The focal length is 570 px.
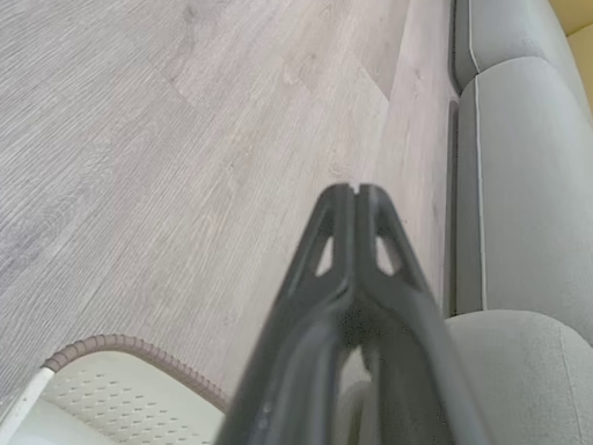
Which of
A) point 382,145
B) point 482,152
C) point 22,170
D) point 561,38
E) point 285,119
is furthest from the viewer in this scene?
point 561,38

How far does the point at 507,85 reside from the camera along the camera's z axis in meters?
1.607

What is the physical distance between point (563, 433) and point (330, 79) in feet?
2.708

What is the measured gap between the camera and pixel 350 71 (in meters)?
1.290

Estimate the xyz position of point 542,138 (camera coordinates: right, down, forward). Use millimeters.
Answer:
(613, -205, 1347)

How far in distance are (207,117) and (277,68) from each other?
0.824ft

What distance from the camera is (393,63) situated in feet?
5.030

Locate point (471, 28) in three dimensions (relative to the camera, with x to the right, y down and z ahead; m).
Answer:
(0.648, -0.718, 1.981)

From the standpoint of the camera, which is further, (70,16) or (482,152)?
(482,152)

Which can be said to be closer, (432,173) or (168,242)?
(168,242)

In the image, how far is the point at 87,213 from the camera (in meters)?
0.643

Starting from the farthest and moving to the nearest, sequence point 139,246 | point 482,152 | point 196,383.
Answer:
1. point 482,152
2. point 139,246
3. point 196,383

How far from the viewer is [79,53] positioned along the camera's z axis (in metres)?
0.707

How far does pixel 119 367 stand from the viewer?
0.460 metres

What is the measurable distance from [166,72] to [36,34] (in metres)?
0.183

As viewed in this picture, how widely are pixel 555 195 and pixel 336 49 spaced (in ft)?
1.947

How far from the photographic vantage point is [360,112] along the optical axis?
1.260 m

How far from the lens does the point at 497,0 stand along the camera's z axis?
2055 millimetres

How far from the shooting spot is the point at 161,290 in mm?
684

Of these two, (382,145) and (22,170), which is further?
(382,145)

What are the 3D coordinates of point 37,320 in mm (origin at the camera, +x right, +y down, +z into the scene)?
(-234, 86, 567)

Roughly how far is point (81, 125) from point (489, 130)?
113.8 centimetres

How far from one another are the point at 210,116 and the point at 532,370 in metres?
0.553
